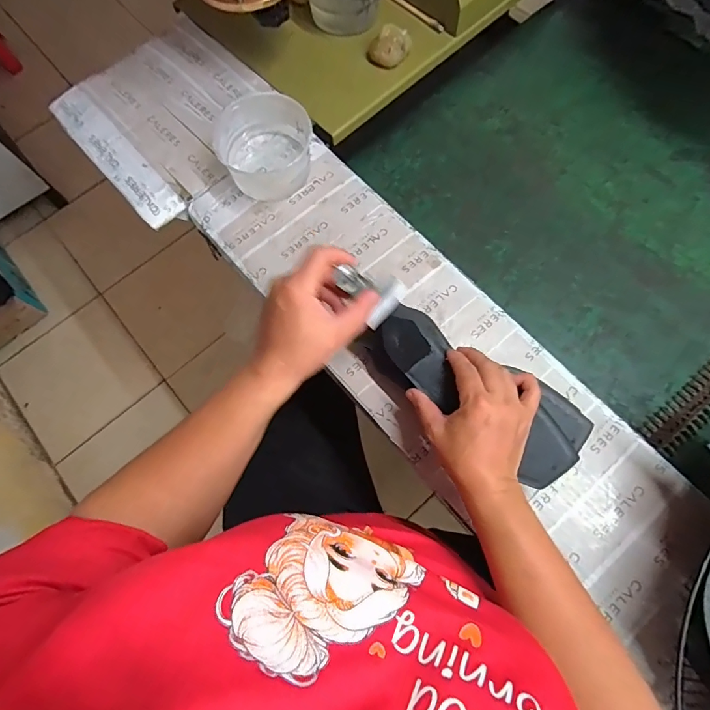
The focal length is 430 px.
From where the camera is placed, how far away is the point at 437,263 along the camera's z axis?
522 millimetres

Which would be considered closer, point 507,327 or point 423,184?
point 507,327

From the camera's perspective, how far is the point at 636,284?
1.819 ft

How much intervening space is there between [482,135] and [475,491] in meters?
0.54

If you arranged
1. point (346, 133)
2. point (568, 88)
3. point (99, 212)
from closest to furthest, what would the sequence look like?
point (346, 133), point (568, 88), point (99, 212)

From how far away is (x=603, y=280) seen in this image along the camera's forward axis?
0.56 metres

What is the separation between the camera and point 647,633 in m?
0.40

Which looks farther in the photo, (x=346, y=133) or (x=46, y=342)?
(x=46, y=342)

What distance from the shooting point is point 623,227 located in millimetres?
581

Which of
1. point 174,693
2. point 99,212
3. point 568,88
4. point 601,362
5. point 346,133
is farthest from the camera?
point 99,212

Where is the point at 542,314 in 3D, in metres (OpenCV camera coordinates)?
(0.238, -0.051, 0.547)

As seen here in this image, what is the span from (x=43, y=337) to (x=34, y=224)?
43.0 cm

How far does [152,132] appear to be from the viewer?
0.59 m

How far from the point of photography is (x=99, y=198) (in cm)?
146.5

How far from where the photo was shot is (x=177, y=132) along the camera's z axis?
585 mm

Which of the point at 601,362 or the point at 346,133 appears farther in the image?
the point at 346,133

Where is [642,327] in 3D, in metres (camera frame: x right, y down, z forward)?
(0.358, -0.034, 0.538)

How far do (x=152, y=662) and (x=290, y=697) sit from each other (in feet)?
0.20

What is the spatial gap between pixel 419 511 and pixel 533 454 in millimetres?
855

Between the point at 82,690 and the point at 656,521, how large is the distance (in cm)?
47.9

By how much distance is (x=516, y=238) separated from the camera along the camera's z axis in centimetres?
58.8

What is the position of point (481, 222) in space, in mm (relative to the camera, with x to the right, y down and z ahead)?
(175, -184, 600)

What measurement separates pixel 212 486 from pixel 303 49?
634 millimetres
